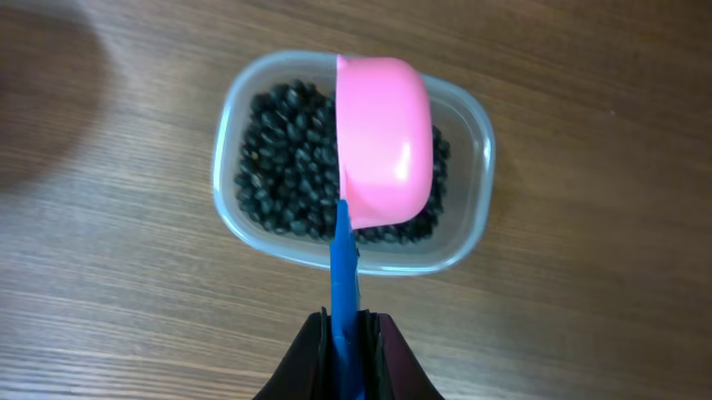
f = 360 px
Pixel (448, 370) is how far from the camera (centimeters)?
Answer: Approximately 29 centimetres
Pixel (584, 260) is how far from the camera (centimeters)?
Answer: Approximately 31 centimetres
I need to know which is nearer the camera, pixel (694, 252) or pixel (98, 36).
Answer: Pixel (98, 36)
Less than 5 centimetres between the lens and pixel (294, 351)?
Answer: No
